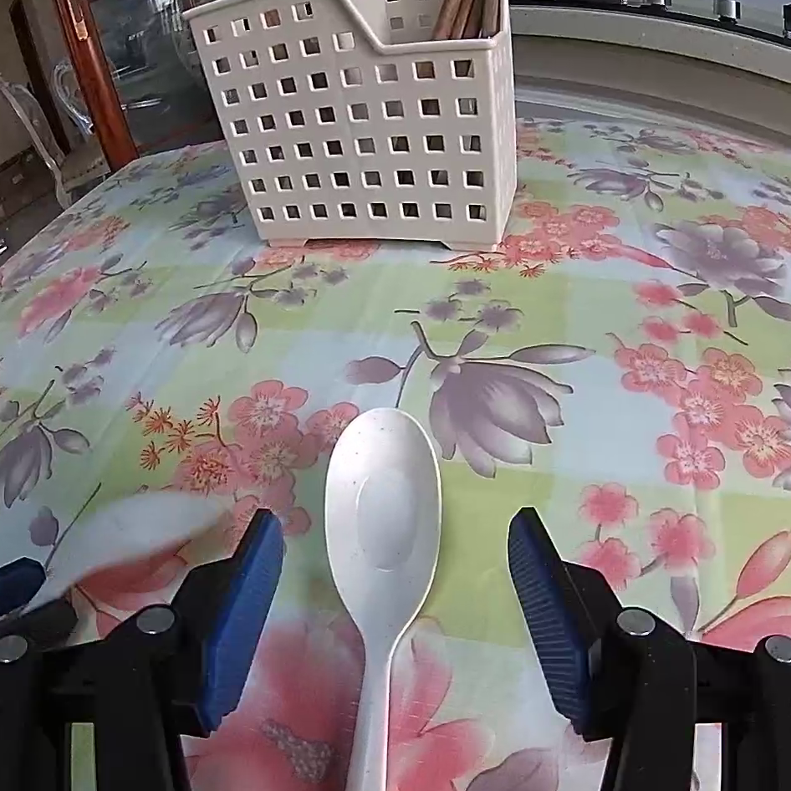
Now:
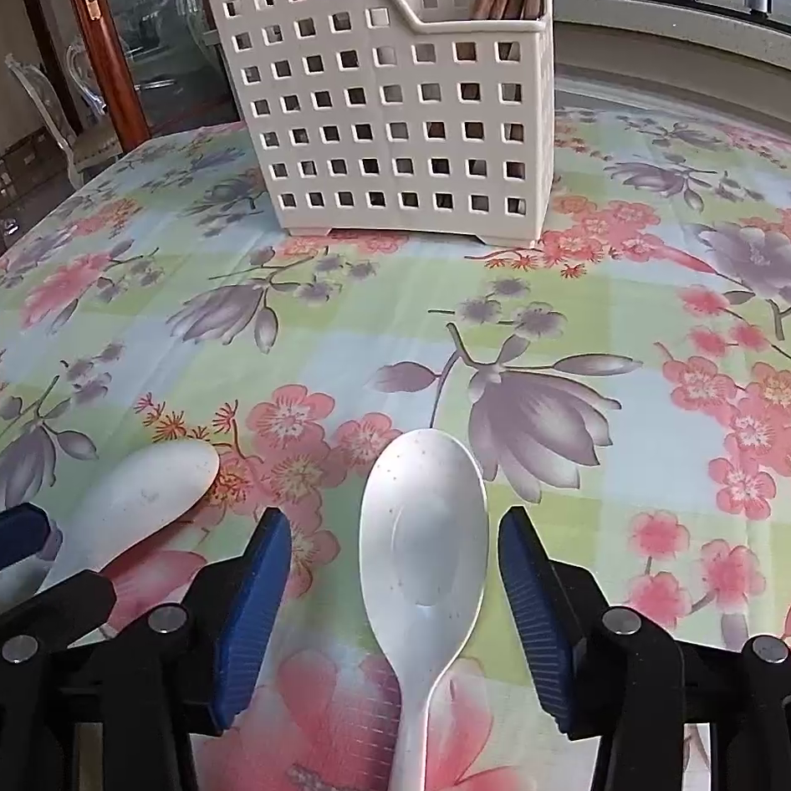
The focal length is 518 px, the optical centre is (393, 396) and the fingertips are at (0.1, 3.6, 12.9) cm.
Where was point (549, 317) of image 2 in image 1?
[508, 313]
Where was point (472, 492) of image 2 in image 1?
[426, 464]
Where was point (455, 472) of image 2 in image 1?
[411, 447]
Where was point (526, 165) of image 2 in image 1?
[484, 173]
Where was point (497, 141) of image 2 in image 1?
[457, 152]
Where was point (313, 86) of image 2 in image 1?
[287, 106]
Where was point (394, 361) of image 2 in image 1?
[362, 356]
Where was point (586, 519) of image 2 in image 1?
[538, 491]
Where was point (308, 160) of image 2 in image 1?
[285, 176]
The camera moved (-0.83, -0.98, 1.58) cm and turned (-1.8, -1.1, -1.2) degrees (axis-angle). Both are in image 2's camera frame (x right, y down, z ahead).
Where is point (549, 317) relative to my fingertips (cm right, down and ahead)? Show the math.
Same point in image 1: (508, 313)
Lens distortion: too large to triangulate
Depth by eye ≈ 20.0 cm
Right of the camera ≈ 6.3 cm
Down from the camera ≈ -3.2 cm
From the fingertips = (right, down, depth) - fingertips = (6.3, -3.2, 20.0) - (0.1, 3.6, 12.9) = (6.2, -6.8, 7.1) cm
Would the fingertips close on that exact spot? no
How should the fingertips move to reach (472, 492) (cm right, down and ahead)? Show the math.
Same point in image 1: (426, 464)
Lens distortion: small
Without the rotation = (426, 464) rotated by (1.8, 1.1, 1.2) degrees = (435, 448)
Shift in y = 448 - 492 = -44 px
Pixels from centre = 448 - 396 = 52 px
Depth = (focal length · move down - pixels from centre · move ahead) / shift = (518 · (-0.98) - 52 · 1.58) / (-44) = (-507.64 - 82.16) / (-44) = -589.8 / (-44) = 13.4 cm
Right of the camera = (x - centre x) · depth / focal length = (472 - 393) · 13.4 / 518 = 2.0 cm
Down from the camera = (y - centre y) · depth / focal length = (492 - 396) · 13.4 / 518 = 2.5 cm
From the fingertips = (right, down, depth) - fingertips = (2.0, 2.5, 13.4) - (0.1, 3.6, 12.9) = (1.9, -1.1, 0.5) cm
Would the fingertips close on that exact spot? maybe
